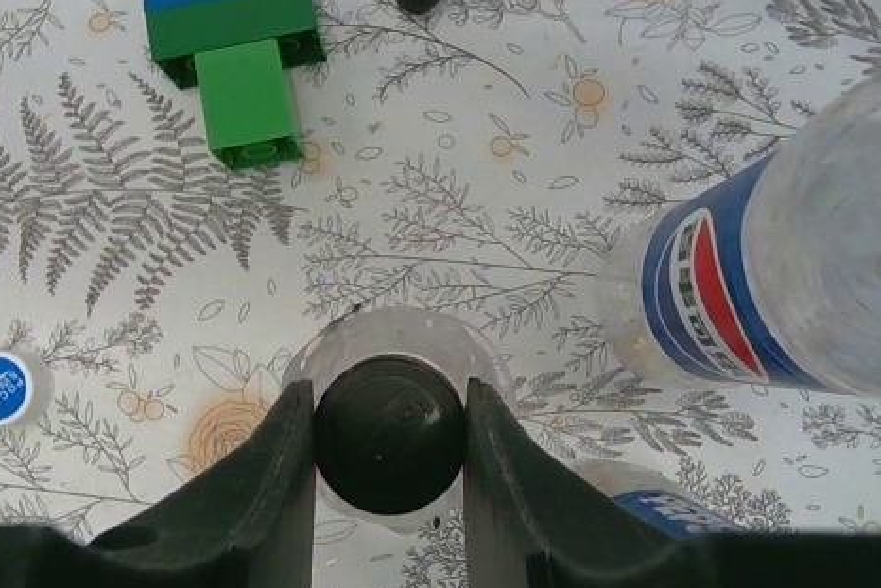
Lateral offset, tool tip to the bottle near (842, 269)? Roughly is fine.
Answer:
Right by 8 centimeters
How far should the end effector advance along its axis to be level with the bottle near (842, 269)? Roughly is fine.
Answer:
About 1 centimeter
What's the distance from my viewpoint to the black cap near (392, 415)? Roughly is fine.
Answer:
About 14 centimeters
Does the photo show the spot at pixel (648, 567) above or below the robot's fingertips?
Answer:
Below
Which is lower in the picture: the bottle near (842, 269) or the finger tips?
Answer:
The finger tips
